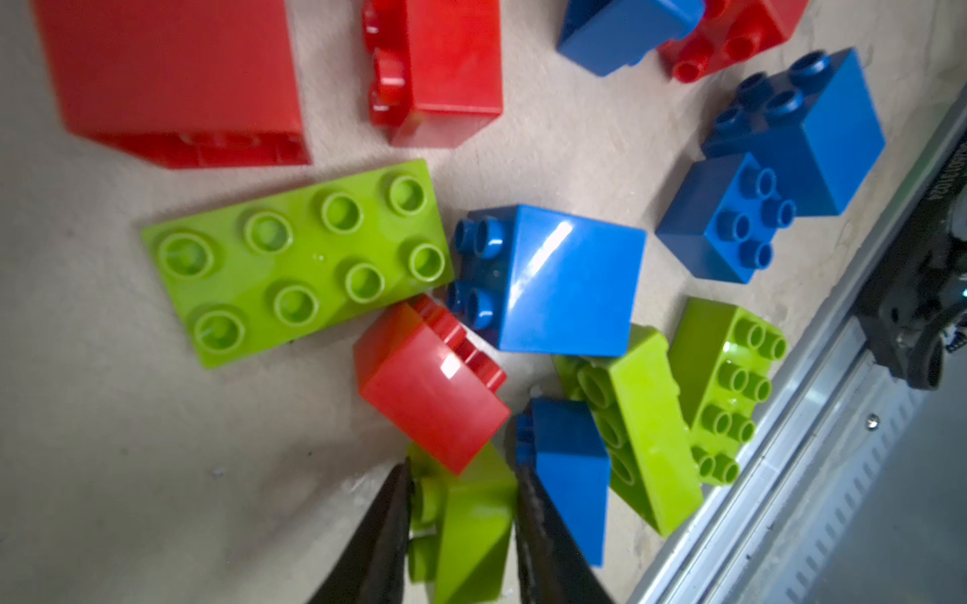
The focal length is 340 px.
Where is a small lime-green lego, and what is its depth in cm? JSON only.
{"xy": [273, 267], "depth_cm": 7.6}
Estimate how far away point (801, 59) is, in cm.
10.9
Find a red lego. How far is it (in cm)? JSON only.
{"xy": [431, 41], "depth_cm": 6.5}
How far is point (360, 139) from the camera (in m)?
0.088
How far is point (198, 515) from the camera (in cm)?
8.8
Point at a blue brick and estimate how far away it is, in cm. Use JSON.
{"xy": [801, 118], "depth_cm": 10.2}
